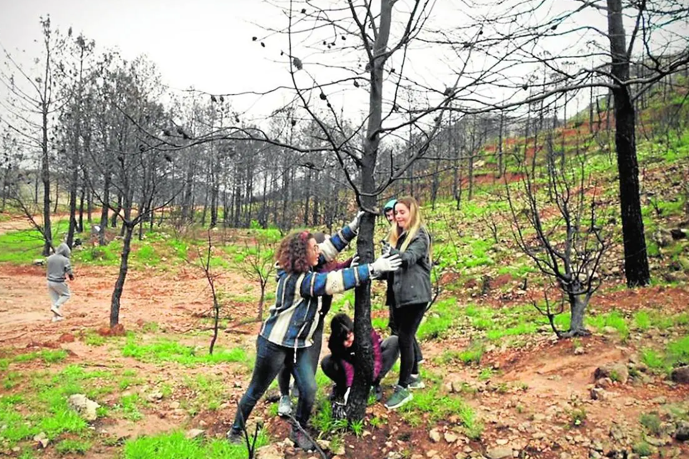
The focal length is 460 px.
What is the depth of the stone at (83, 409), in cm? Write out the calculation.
Endpoints: (68, 398), (97, 416)
Physical span ≈ 34.7 cm
Span in pixels = √((97 - 68)² + (416 - 398)²) = 34 px
Distance = focal length · physical span / span in pixels = 460 · 34.7 / 34 = 469.5 cm
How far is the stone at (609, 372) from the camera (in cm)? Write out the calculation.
Endpoints: (594, 371), (629, 375)
Physical span ≈ 30.3 cm
Span in pixels = √((629 - 594)² + (375 - 371)²) = 35 px
Distance = focal length · physical span / span in pixels = 460 · 30.3 / 35 = 398.2 cm
